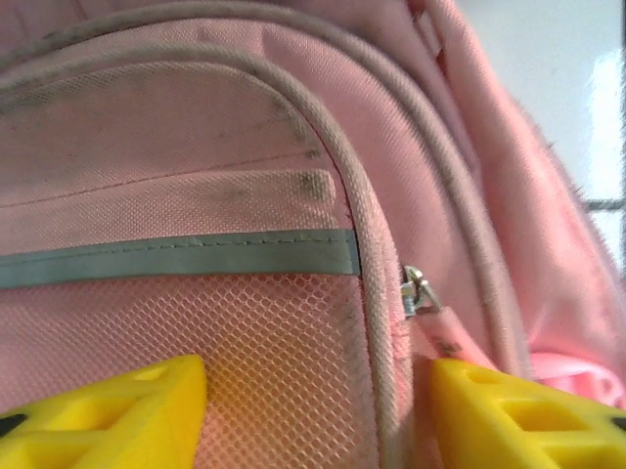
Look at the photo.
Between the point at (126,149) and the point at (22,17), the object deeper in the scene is the point at (22,17).
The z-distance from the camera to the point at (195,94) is 10.1 centimeters.
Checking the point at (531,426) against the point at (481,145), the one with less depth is the point at (531,426).
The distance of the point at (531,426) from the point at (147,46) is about 12.8 centimeters.
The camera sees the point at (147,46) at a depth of 10.5 centimeters.
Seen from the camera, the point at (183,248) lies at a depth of 9.4 centimeters.
